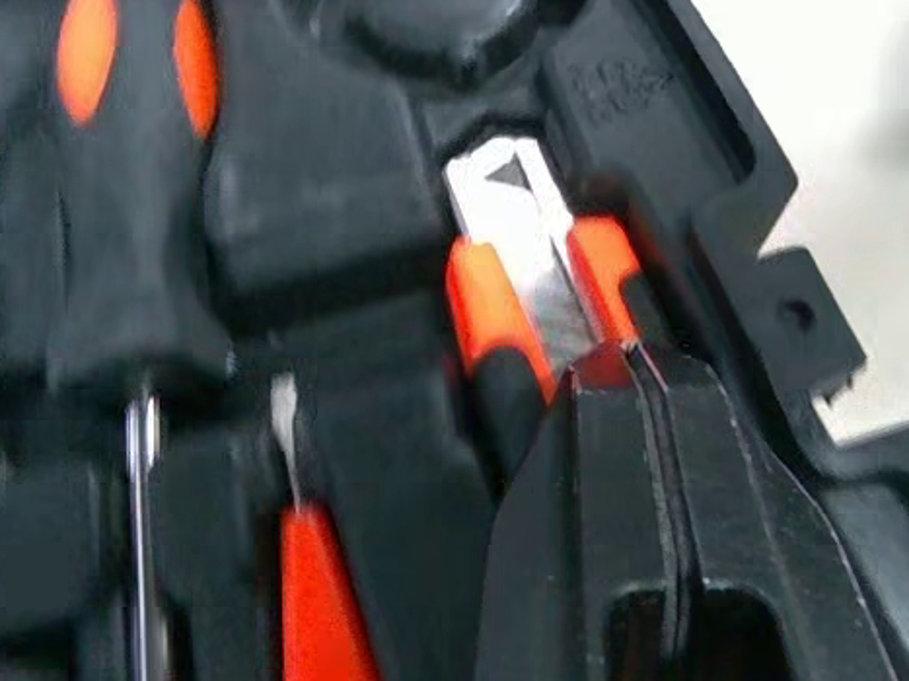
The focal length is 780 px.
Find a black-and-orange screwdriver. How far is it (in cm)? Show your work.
Pixel: (135, 337)
Opposite edges: (47, 362), (226, 367)
Apparent span = sqrt((226 - 47)^2 + (367 - 362)^2) = 179 px
Physical span: about 2.3 cm
Depth = focal length * physical span / apparent span = 780 * 2.3 / 179 = 10.0 cm
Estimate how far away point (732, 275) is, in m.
0.103
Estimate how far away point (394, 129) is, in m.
0.120
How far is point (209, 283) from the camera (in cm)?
11.2
